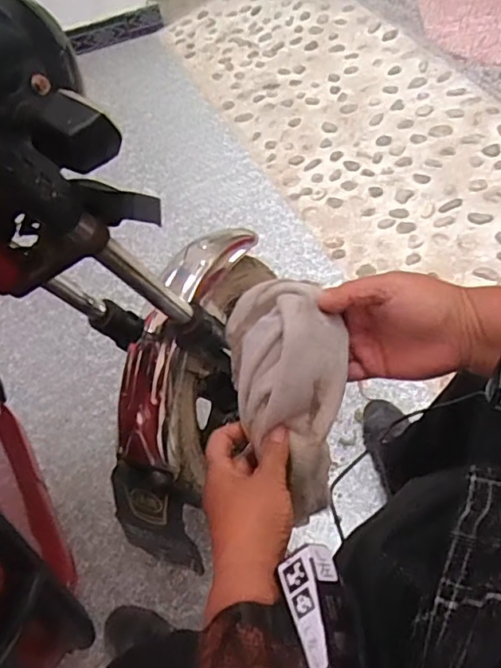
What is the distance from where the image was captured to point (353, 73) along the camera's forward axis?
1.85 m

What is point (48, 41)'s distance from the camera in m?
0.51

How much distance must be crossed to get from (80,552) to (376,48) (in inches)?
70.08

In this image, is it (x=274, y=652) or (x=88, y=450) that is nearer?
(x=274, y=652)

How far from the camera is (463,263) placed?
4.354ft

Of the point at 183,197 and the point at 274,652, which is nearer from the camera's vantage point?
the point at 274,652

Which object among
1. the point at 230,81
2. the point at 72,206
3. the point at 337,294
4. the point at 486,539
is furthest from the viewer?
the point at 230,81

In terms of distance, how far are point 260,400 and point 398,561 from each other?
0.15 m

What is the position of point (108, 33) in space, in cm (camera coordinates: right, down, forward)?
(-58.9, -124.8, 227.2)

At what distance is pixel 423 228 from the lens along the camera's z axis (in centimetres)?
141.4

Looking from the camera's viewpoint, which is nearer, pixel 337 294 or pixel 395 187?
pixel 337 294

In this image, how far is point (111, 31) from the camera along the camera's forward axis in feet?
7.47

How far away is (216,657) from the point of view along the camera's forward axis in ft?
1.01

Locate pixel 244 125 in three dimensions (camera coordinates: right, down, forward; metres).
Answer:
(-0.019, -0.694, 1.834)

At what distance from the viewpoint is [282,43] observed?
2.08 metres

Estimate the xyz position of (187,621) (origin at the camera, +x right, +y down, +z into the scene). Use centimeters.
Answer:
(-10.8, 49.4, 95.6)

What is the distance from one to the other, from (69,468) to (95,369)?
25.3 cm

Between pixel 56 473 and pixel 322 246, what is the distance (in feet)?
2.82

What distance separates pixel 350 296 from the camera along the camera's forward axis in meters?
0.43

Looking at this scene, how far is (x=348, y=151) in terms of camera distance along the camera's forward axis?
1.64 metres

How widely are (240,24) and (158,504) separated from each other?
2.06m

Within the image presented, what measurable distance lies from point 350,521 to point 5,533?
66.6 cm

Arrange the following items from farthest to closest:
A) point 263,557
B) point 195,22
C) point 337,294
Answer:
point 195,22, point 337,294, point 263,557
